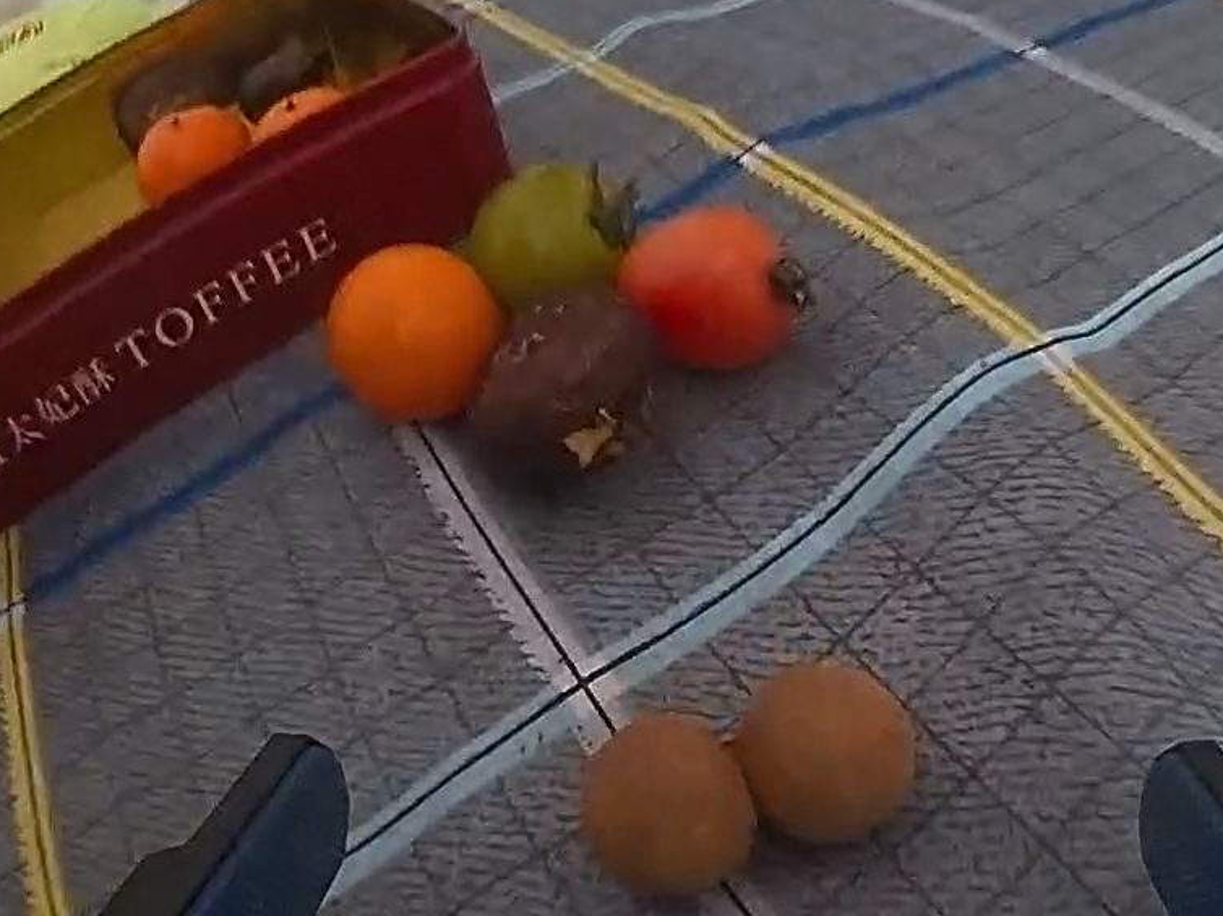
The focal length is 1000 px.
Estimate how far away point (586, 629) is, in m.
0.168
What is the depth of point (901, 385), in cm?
19.8
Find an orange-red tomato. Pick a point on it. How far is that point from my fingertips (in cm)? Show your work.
Where the fingertips would meet: at (746, 732), depth ≈ 12.9 cm
Orange-red tomato: at (712, 278), depth ≈ 18.8 cm
Forward = object depth − fingertip depth = 18.8 − 12.9 = 5.9 cm
Right of the fingertips ≈ -0.6 cm
Down from the fingertips ≈ -7.1 cm
Distance = √(forward² + right² + down²) = √(5.9² + (-0.6)² + (-7.1)²) = 9.3 cm
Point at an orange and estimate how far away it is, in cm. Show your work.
Position in the image: (414, 321)
Opposite edges: (370, 411), (449, 251)
Apparent span = √((449 − 370)² + (411 − 251)²) = 178 px
Physical span ≈ 3.6 cm
Distance from the camera = focal length × physical span ÷ apparent span = 1000 × 3.6 ÷ 178 = 20.2 cm
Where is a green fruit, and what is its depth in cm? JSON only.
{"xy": [550, 234], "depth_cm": 20.3}
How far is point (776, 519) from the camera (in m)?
0.179
